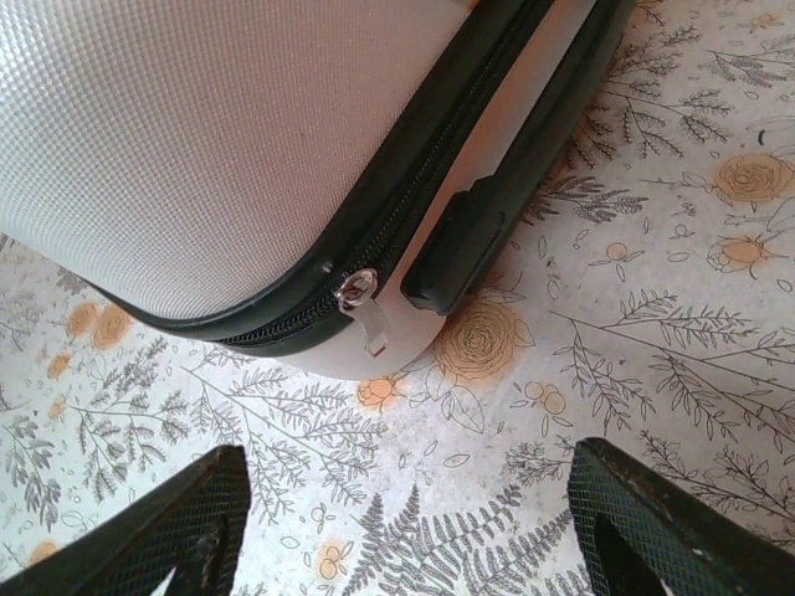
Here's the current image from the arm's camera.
Forward distance along the tool axis, fingertips to the black zipper track in mm?
around 67 mm
Forward distance along the tool axis, fingertips to the long black side handle at [470, 235] in mm?
around 91 mm
Left or right of the gripper: the long black side handle at [470, 235]?
right
how far left right up down to get on the black zipper track
I need it in mm.
left 8 mm / up 19 mm
